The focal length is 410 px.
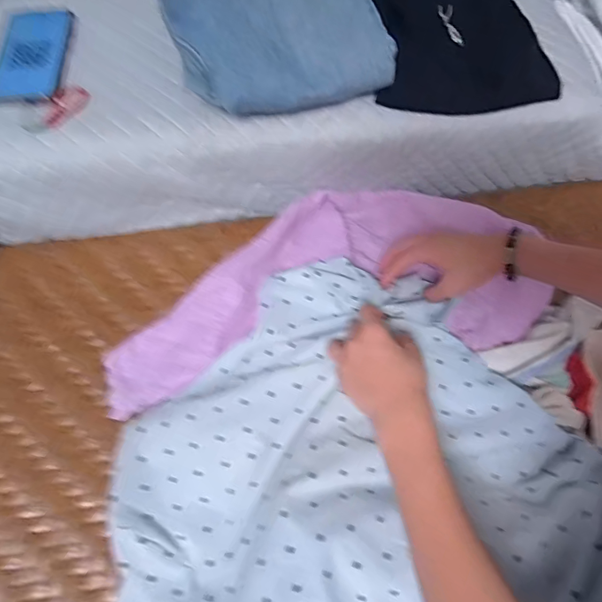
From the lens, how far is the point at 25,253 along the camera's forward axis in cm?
58.9

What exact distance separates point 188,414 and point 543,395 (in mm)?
407

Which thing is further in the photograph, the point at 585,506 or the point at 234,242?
the point at 234,242

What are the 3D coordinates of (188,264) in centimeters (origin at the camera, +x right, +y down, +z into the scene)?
(-15.8, -5.3, 59.0)

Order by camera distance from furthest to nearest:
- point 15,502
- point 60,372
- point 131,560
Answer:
point 60,372, point 15,502, point 131,560

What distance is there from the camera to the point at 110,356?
0.533 meters

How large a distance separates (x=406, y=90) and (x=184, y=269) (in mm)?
379

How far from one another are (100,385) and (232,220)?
282 mm

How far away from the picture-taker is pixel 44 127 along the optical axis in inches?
18.74

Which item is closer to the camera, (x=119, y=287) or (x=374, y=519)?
(x=374, y=519)

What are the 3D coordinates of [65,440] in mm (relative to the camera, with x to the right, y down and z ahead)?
(-276, 164, 509)

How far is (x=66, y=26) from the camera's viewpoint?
53.1 centimetres

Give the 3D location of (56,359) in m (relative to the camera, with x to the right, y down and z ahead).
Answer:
(-0.307, 0.073, 0.541)

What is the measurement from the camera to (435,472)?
305 millimetres

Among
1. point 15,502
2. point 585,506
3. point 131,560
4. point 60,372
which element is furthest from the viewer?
point 60,372

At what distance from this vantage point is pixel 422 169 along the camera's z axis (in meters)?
0.583

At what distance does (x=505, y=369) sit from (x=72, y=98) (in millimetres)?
599

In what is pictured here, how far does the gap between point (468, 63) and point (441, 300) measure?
31.6cm

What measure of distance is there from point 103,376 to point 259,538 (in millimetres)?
283

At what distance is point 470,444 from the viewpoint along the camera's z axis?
41.7 centimetres

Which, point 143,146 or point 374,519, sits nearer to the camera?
point 374,519

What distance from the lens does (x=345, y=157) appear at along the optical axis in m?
0.542

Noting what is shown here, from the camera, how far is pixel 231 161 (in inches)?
20.21
